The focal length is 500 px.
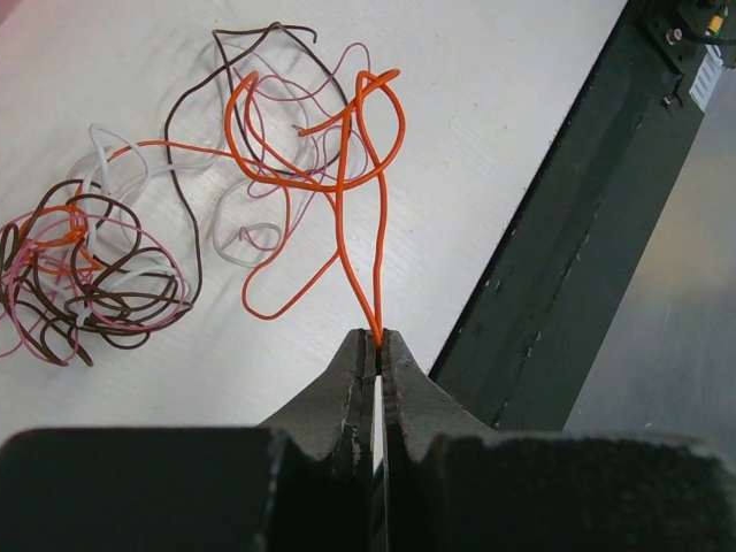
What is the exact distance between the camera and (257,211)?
288mm

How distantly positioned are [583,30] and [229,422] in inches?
15.28

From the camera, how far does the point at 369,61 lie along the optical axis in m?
0.315

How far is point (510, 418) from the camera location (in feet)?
1.203

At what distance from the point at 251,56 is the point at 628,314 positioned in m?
0.356

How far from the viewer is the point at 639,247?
0.423m

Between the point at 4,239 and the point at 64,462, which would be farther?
the point at 4,239

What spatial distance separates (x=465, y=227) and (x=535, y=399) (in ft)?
0.476

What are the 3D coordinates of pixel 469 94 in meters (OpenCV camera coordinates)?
(0.071, -0.126, 0.346)

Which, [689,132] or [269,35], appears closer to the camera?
[269,35]

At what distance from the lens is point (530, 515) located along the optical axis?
0.098ft

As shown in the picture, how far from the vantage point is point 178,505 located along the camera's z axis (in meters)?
0.031

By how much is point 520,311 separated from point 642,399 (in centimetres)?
16.5

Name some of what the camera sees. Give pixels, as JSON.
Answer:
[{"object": "doubled orange cable", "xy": [351, 173]}]

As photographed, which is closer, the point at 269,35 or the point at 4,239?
the point at 4,239

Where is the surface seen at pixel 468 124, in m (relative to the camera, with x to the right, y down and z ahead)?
(0.070, -0.105, 0.346)

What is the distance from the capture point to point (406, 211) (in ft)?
1.074

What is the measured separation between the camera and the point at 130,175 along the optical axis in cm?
26.1
